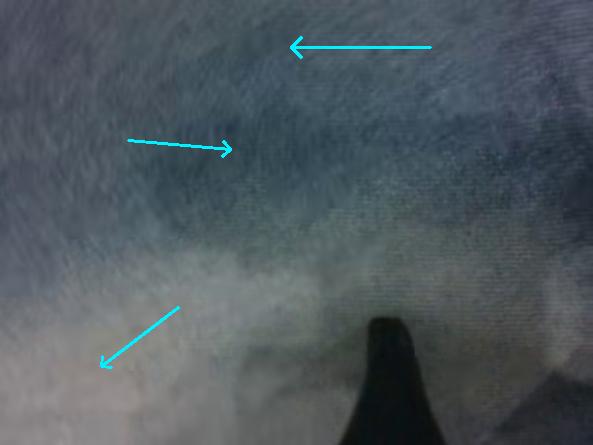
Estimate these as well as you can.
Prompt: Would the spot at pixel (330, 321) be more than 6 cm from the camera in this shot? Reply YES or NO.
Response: YES

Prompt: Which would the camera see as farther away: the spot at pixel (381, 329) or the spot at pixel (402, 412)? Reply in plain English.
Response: Between the spot at pixel (381, 329) and the spot at pixel (402, 412), the more distant from the lens is the spot at pixel (381, 329).

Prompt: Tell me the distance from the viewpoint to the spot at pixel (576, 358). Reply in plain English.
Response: The range from the camera to the spot at pixel (576, 358) is 12.3 cm.

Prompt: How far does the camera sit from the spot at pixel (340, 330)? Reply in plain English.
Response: From where the picture was taken, the spot at pixel (340, 330) is about 12.4 cm away.

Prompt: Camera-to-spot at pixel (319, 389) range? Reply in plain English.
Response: From where the picture was taken, the spot at pixel (319, 389) is about 12.7 cm away.

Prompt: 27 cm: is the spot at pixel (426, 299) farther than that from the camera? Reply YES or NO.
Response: NO

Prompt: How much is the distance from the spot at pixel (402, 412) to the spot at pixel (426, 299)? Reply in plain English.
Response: Taking depth into account, the spot at pixel (402, 412) and the spot at pixel (426, 299) are 3.7 cm apart.

